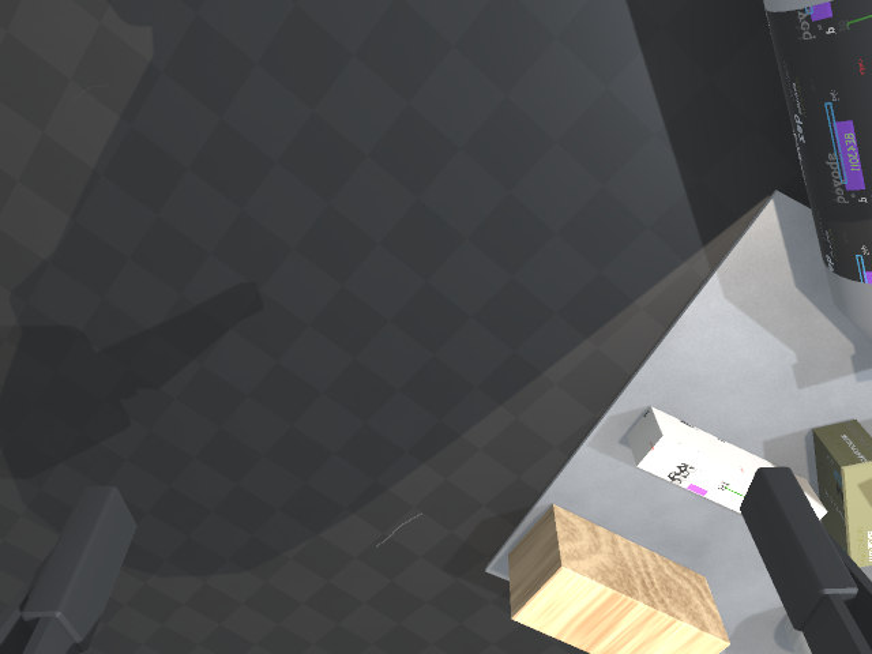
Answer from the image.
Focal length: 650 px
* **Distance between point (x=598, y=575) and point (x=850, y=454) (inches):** 4.6 inches
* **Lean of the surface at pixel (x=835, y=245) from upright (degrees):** 13 deg
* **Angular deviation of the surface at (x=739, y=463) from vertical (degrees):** 1 deg
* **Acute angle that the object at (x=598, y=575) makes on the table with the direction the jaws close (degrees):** 30 deg
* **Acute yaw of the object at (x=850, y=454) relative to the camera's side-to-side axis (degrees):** 71 deg
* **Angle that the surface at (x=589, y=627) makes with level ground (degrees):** 0 deg
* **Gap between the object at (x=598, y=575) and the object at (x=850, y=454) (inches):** 2.4 inches
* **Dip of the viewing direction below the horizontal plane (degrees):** 62 deg
